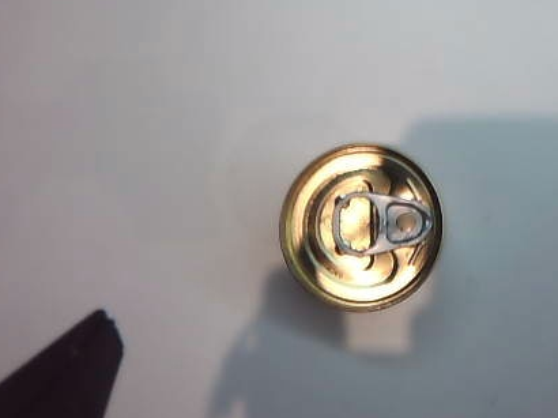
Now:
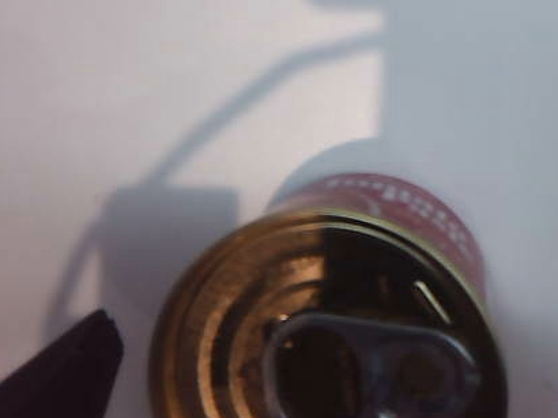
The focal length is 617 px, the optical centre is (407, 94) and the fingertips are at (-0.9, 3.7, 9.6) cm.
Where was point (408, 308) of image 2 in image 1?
[403, 192]
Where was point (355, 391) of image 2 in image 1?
[376, 230]
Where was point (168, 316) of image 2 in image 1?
[290, 192]
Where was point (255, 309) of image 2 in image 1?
[332, 189]
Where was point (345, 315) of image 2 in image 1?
[375, 194]
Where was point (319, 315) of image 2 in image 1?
[362, 193]
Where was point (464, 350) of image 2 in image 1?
[426, 210]
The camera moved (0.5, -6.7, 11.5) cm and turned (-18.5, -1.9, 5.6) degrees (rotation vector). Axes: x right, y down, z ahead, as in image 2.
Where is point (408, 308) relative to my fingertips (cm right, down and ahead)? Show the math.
In image 1: (403, 192)
Lens distortion: small
Without the rotation = (403, 192) rotated by (18.5, 1.9, -5.6) degrees = (423, -10)
Disparity in y = -10 - 308 = -318 px
Pixels from centre = -10 - 94 = -104 px
Depth = (focal length * move down - pixels from centre * move ahead) / disparity = (617 * (-6.7) - (-104) * 11.5) / (-318) = (-4133.9 - (-1196)) / (-318) = -2937.9 / (-318) = 9.2 cm
Right of the camera = (x - centre x) * depth / focal length = (408 - 407) * 9.2 / 617 = 0.0 cm
Down from the camera = (y - centre y) * depth / focal length = (308 - 94) * 9.2 / 617 = 3.2 cm
Offset = (right, down, depth) - fingertips = (0.0, 3.2, 9.2) - (-0.9, 3.7, 9.6) = (0.9, -0.5, -0.4) cm
Is that point where the fingertips would close? yes
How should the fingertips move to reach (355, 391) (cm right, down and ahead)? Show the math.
In image 1: (376, 230)
Lens distortion: small
Without the rotation = (376, 230) rotated by (18.5, 1.9, -5.6) degrees = (400, 30)
Disparity in y = 30 - 391 = -361 px
Pixels from centre = 30 - 94 = -64 px
Depth = (focal length * move down - pixels from centre * move ahead) / disparity = (617 * (-6.7) - (-64) * 11.5) / (-361) = (-4133.9 - (-736)) / (-361) = -3397.9 / (-361) = 9.4 cm
Right of the camera = (x - centre x) * depth / focal length = (355 - 407) * 9.4 / 617 = -0.8 cm
Down from the camera = (y - centre y) * depth / focal length = (391 - 94) * 9.4 / 617 = 4.5 cm
Offset = (right, down, depth) - fingertips = (-0.8, 4.5, 9.4) - (-0.9, 3.7, 9.6) = (0.1, 0.8, -0.2) cm
Is that point where the fingertips would close? yes
